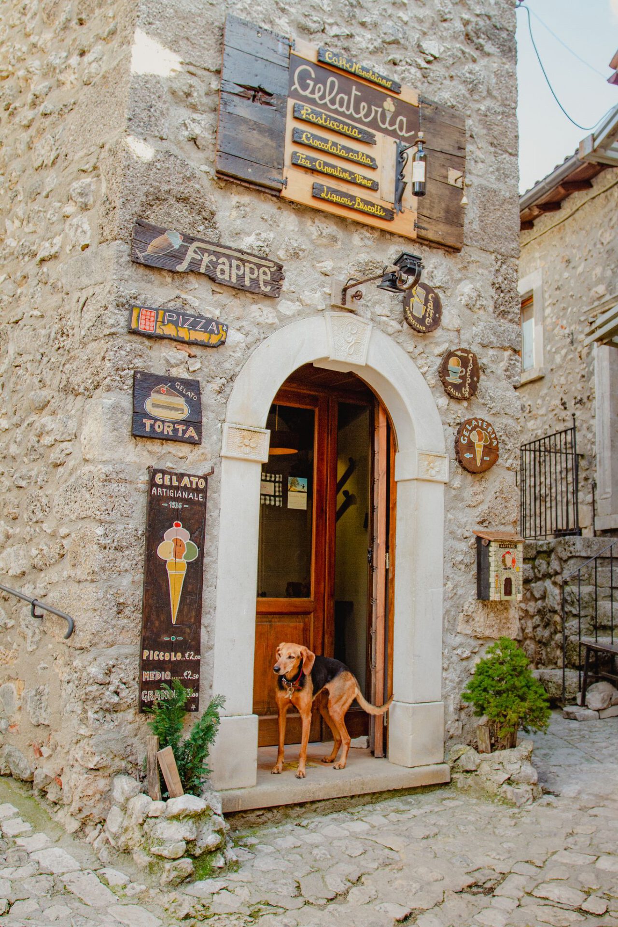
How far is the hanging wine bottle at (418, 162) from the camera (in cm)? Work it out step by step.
Edge pixels: (419, 135), (418, 197)
Real size ≈ 34.9 cm
Size in the image = √((419 − 418)² + (197 − 135)²) = 62 px
Focal length ≈ 760 px
Distance from the camera = focal length × real size ÷ size in the image = 760 × 34.9 ÷ 62 = 427.8 cm
